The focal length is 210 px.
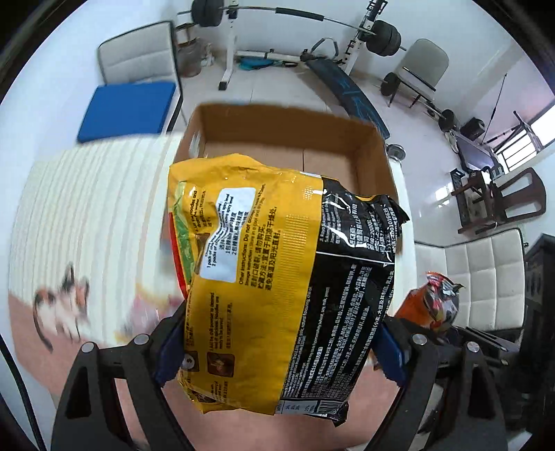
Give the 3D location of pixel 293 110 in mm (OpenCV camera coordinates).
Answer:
(25, -209, 313)

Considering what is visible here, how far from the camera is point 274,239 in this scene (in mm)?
74

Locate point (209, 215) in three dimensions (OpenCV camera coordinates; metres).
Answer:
(-0.027, -0.008, 0.081)

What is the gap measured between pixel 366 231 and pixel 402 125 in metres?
2.076

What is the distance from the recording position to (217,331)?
0.250 feet

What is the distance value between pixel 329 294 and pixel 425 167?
6.349ft

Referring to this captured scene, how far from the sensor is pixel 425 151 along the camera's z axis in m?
1.496

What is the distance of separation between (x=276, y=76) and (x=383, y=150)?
1669 mm

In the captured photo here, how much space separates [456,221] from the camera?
1.368m

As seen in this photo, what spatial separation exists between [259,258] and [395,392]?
0.501m

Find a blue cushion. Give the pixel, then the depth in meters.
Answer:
[128, 111], 0.588 meters

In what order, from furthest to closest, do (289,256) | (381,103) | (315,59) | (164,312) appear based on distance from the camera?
1. (381,103)
2. (315,59)
3. (164,312)
4. (289,256)

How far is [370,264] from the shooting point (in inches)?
2.92

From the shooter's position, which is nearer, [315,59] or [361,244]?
[361,244]

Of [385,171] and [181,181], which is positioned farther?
[385,171]

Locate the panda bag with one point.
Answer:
(433, 305)

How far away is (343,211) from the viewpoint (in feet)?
0.260

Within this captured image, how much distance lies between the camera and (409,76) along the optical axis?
1218mm

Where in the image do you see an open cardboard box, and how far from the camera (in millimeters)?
[375, 152], 341 millimeters

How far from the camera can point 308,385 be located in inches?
3.19
